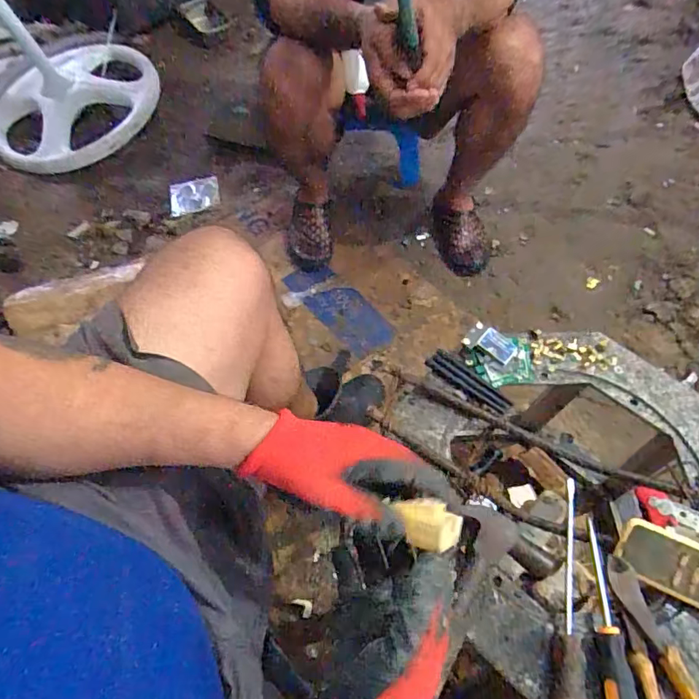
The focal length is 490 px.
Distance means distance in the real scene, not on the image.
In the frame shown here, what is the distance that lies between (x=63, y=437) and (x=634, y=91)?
1752mm

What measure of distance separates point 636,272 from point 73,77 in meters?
1.464

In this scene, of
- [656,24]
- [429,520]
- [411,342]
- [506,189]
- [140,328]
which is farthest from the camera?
[656,24]

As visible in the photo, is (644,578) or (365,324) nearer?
(644,578)

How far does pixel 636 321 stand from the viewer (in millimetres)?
1093

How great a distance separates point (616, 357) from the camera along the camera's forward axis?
1.927ft

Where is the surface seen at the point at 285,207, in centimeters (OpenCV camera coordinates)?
(-15.2, -33.3, 117.3)

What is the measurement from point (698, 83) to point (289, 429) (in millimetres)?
1704

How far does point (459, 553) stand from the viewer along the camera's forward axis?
1.511ft

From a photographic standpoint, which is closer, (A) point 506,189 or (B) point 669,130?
(A) point 506,189

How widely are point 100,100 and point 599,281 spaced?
1.300 m

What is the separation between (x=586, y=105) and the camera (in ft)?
4.697

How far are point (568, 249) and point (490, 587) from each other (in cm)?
95.4

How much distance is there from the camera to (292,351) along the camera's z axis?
0.622m

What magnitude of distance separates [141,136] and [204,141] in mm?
153

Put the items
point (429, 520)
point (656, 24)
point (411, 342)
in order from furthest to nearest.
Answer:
point (656, 24) > point (411, 342) > point (429, 520)

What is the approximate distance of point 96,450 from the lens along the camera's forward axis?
0.355m

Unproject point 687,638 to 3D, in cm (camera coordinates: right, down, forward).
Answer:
(30.9, 26.5, 42.5)

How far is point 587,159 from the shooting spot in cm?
133.5

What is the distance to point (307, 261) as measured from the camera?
3.615ft

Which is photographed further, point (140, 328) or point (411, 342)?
point (411, 342)

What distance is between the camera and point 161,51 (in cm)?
147.2

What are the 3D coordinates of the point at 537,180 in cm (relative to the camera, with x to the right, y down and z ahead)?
(47.9, -42.7, 126.2)
